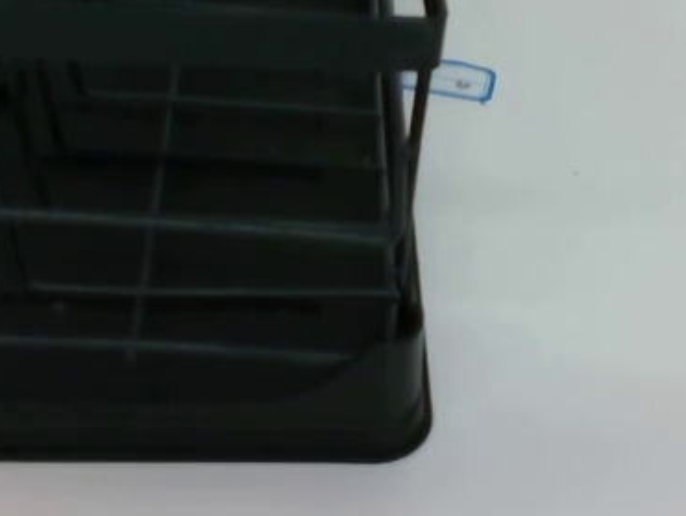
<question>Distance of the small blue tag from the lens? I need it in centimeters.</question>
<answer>41.2</answer>
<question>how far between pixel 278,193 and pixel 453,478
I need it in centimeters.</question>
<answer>10.2</answer>
